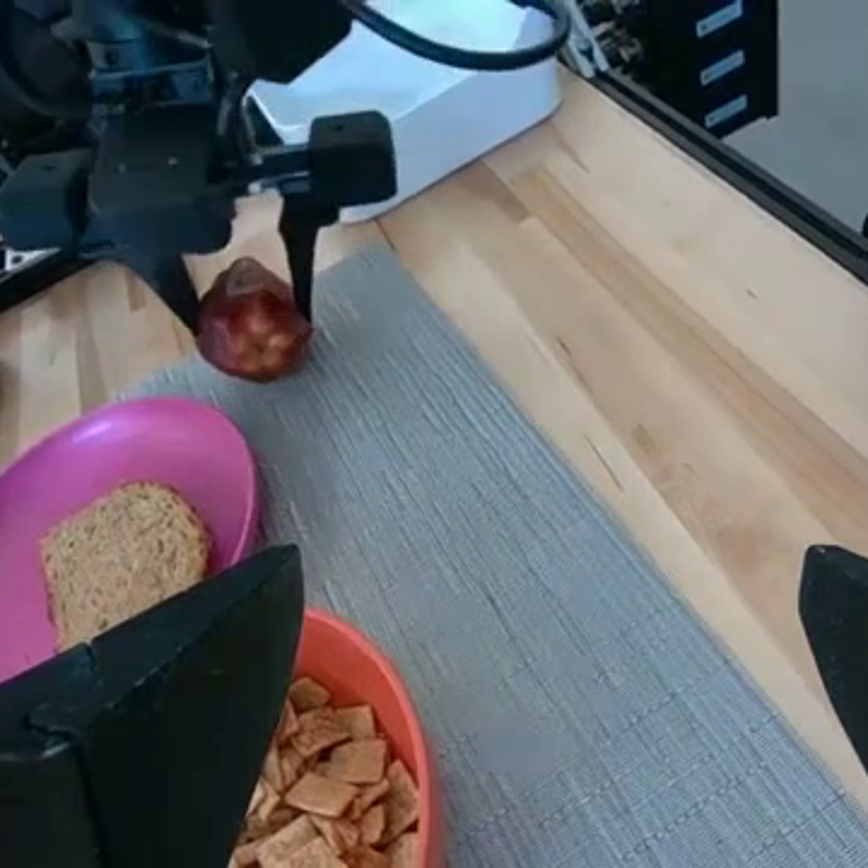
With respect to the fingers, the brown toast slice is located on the left.
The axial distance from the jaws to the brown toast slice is 23.8 centimeters.
